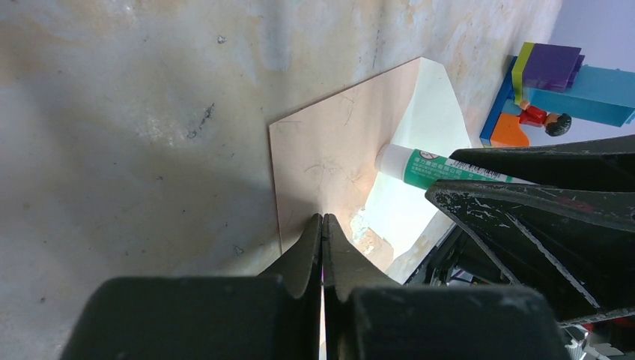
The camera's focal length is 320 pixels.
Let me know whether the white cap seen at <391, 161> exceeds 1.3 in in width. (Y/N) N.
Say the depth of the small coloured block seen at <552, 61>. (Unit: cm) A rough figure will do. 31
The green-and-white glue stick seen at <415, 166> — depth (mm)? 164
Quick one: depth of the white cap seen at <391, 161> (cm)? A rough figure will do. 17
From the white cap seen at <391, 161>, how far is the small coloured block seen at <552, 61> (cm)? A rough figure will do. 25
